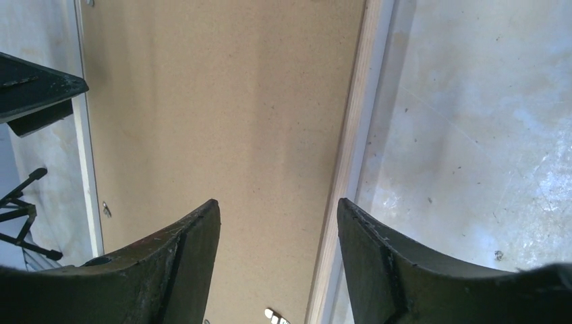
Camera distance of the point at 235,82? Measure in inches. about 8.7 inches
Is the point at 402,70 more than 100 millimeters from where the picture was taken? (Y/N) Y
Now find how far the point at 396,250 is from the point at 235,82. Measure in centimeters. about 17.8 centimeters
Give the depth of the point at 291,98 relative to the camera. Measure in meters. about 0.201 meters
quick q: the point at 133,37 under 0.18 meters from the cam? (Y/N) N
